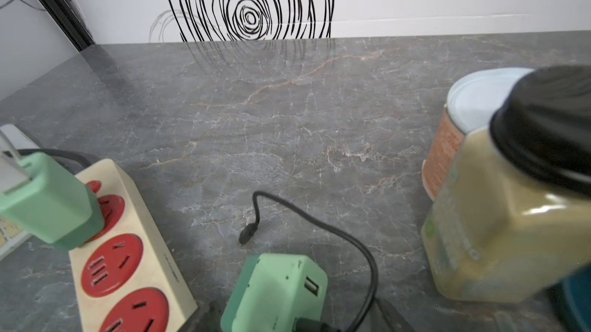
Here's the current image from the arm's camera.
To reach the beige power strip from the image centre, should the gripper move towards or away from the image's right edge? away from
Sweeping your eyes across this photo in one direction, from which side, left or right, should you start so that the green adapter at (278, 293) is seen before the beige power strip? right
